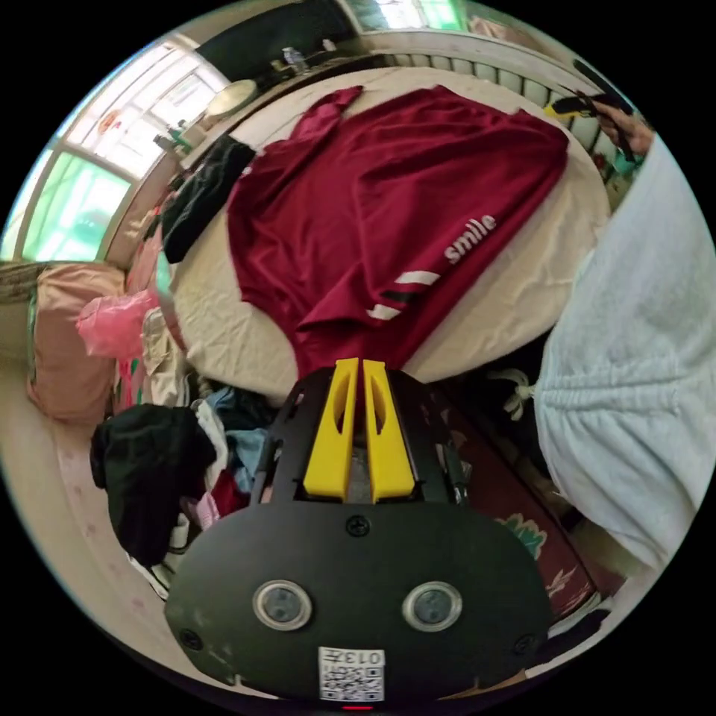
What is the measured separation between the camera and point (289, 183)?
0.293 metres

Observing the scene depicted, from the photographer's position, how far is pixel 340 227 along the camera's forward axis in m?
0.259

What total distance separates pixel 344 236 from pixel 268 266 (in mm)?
124

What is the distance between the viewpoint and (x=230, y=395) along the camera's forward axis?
1.005ft

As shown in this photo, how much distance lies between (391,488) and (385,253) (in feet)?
0.753

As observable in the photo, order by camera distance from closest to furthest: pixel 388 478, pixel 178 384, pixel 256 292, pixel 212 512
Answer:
pixel 388 478, pixel 212 512, pixel 256 292, pixel 178 384

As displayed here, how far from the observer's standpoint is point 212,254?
0.348 meters

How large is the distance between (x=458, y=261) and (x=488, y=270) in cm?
4.1

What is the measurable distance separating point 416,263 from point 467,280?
6.0 centimetres

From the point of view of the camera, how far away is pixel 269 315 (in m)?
0.275

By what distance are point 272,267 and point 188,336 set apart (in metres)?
0.255

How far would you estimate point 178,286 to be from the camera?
1.262 ft

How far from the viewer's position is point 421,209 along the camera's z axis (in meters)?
0.213

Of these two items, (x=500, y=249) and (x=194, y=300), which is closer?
(x=500, y=249)

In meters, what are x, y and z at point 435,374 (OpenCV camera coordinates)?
(0.083, 0.011, 0.226)

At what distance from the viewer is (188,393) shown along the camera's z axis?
37.7cm

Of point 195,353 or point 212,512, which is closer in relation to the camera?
point 212,512

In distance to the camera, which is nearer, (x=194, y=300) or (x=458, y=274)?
(x=458, y=274)

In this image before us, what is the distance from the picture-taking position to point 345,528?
0.045 metres

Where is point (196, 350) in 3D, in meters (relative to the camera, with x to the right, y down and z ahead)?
(-0.317, -0.027, 0.330)

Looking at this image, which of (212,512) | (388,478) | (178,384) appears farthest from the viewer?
(178,384)

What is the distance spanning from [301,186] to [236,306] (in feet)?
0.805

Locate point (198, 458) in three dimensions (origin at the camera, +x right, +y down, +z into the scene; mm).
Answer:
(-231, 133, 226)
